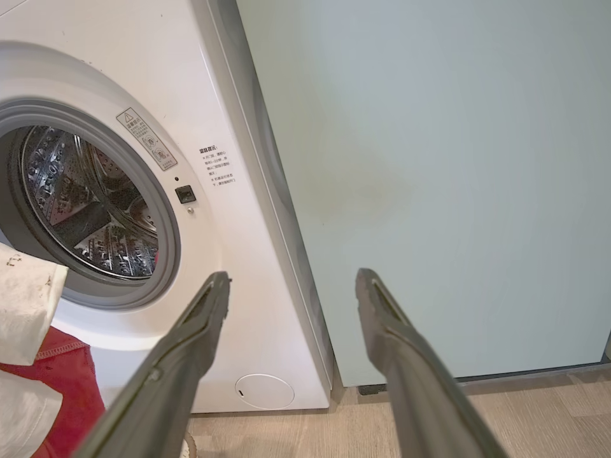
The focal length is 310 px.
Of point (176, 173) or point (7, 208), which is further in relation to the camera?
point (7, 208)

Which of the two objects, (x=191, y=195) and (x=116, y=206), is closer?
(x=191, y=195)

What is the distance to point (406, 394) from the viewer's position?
70mm

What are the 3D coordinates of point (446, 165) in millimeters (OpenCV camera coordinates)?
(158, -71, 353)

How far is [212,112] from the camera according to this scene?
330 millimetres

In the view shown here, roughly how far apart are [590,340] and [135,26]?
72.6 cm

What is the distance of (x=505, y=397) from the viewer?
1.816ft

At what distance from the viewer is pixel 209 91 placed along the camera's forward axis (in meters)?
0.320

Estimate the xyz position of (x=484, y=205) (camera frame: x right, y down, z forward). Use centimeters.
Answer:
(21.1, -2.7, 37.3)

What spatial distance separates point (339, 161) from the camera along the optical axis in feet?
1.167

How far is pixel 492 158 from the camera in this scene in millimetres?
346

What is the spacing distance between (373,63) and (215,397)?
61.7 centimetres

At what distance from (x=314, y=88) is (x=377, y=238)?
196mm

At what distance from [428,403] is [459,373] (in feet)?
1.782

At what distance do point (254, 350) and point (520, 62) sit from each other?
0.515 meters

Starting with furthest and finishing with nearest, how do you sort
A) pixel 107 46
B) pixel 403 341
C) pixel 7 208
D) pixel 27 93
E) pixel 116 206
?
pixel 116 206, pixel 7 208, pixel 27 93, pixel 107 46, pixel 403 341

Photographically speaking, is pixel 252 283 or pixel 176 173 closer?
pixel 176 173

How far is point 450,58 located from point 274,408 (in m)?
0.620

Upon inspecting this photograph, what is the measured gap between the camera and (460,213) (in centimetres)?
37.9

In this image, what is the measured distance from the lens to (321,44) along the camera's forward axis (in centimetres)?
30.2

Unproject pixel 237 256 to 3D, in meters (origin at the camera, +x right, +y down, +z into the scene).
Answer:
(-0.094, 0.039, 0.420)

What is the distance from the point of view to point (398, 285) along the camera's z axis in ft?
1.426

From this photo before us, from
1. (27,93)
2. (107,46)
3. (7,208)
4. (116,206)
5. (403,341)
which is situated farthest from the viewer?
(116,206)
